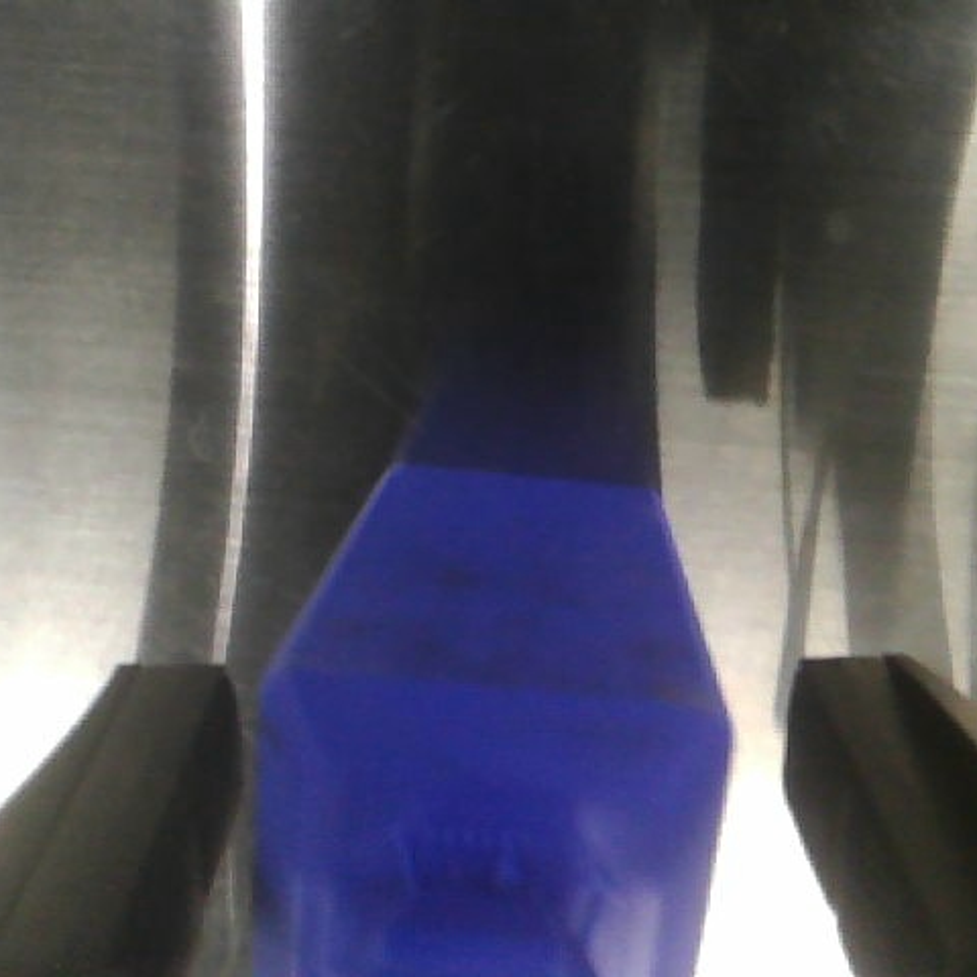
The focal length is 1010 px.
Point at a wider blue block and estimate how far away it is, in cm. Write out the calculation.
Position in the image: (497, 731)
Opposite edges: (262, 718), (728, 731)
Apparent span = √((728 − 262)² + (731 − 718)²) = 466 px
Actual span ≈ 4.2 cm
Depth = focal length × actual span ÷ apparent span = 1010 × 4.2 ÷ 466 = 9.1 cm
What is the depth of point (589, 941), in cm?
8.8
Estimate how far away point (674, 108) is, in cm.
14.0
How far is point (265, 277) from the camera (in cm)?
14.9
